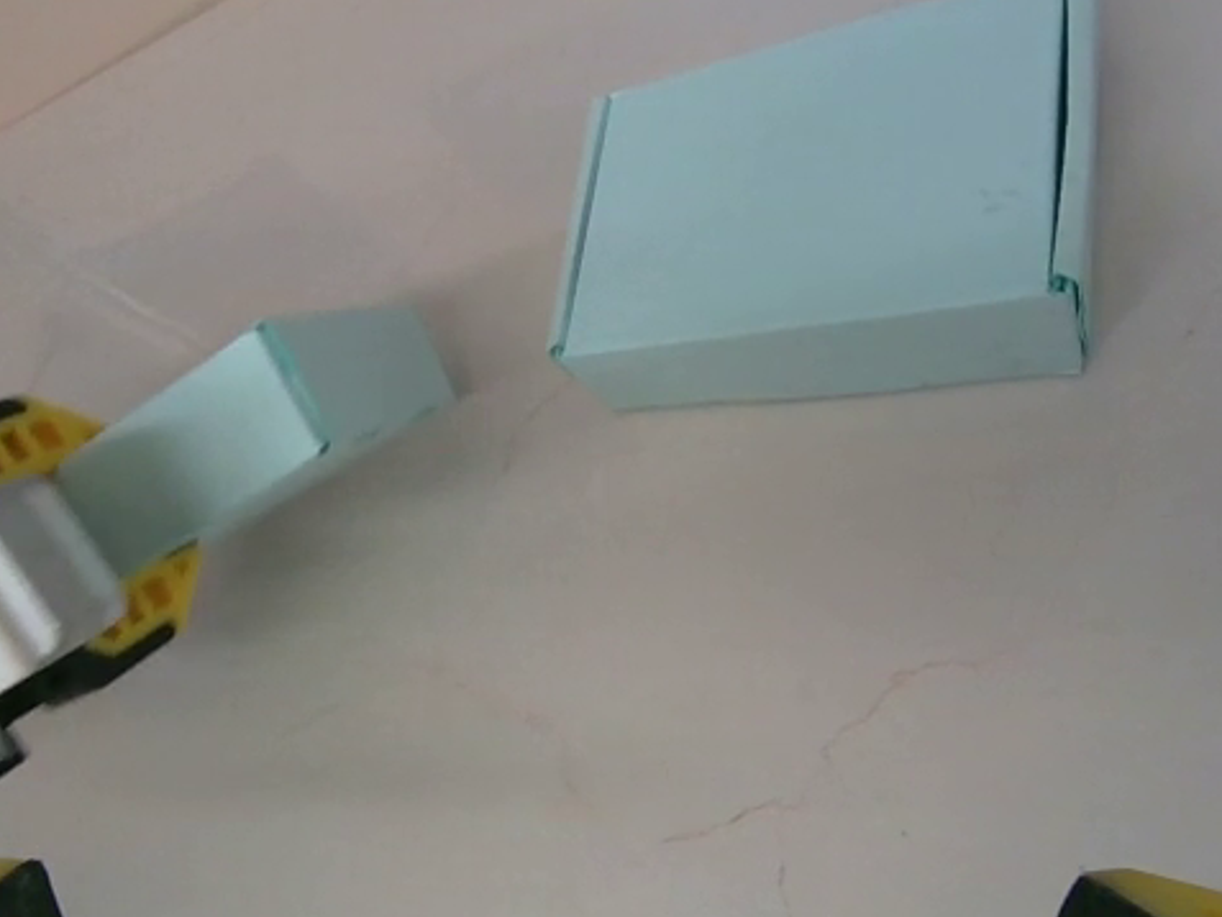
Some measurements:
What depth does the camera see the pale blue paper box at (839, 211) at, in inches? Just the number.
11.1
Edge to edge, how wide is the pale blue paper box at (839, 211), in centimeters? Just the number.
15.3
